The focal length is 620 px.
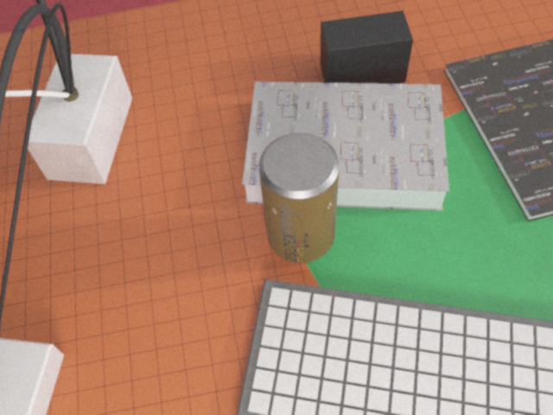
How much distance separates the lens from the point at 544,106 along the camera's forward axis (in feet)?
2.189

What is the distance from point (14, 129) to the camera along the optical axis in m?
0.703

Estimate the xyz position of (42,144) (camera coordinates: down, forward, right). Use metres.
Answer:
(-0.062, 0.605, -0.230)

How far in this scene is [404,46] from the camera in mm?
660

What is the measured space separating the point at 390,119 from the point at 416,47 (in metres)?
0.147

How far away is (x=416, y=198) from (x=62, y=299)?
353 mm

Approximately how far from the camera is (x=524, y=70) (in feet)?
2.280

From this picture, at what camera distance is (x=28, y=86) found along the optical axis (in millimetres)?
738

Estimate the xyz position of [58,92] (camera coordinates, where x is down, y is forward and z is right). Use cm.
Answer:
(-11.4, 61.2, -21.6)

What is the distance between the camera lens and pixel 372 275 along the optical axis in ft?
1.924

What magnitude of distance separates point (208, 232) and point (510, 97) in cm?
35.3

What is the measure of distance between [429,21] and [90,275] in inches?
19.39

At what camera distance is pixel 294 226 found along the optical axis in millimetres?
533

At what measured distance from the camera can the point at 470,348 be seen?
529 mm
